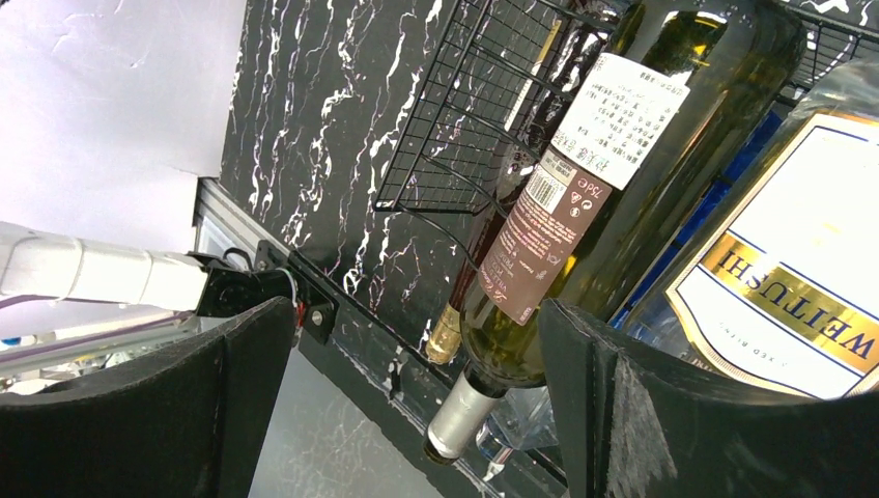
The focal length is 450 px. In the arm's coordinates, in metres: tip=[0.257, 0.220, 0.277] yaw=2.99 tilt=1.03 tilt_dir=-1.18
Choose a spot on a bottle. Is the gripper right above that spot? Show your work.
Bottle: pixel (690, 72)
Going straight down, the gripper lands at: (534, 283)
Offset right in the image ≈ 0.064 m
Offset up in the image ≈ 0.088 m
Image right, in the arm's axes = (cos(yaw), sin(yaw)) = (cos(2.99), sin(2.99)) = (-0.989, 0.151)
Image up, in the arm's axes = (-sin(yaw), cos(yaw)) = (-0.151, -0.989)
Move = offset right × image right + offset up × image up = 0.064 × (-0.989, 0.151) + 0.088 × (-0.151, -0.989) = (-0.077, -0.077) m
New position = tip + move = (0.257, 0.220) + (-0.077, -0.077) = (0.180, 0.143) m
Length of the move = √((-0.077)² + (-0.077)²) = 0.109 m
Lined up (within 0.02 m)? 0.109 ≥ 0.02, so no
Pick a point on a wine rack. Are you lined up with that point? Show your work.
Wine rack: pixel (477, 82)
Going straight down, the gripper lands at: (534, 283)
Offset right in the image ≈ -0.151 m
Offset up in the image ≈ 0.169 m
Image right, in the arm's axes = (cos(yaw), sin(yaw)) = (cos(2.99), sin(2.99)) = (-0.989, 0.151)
Image up, in the arm's axes = (-sin(yaw), cos(yaw)) = (-0.151, -0.989)
Move = offset right × image right + offset up × image up = -0.151 × (-0.989, 0.151) + 0.169 × (-0.151, -0.989) = (0.124, -0.190) m
New position = tip + move = (0.257, 0.220) + (0.124, -0.190) = (0.381, 0.030) m
Length of the move = √(0.124² + (-0.190)²) = 0.227 m
Lined up (within 0.02 m)? 0.227 ≥ 0.02, so no
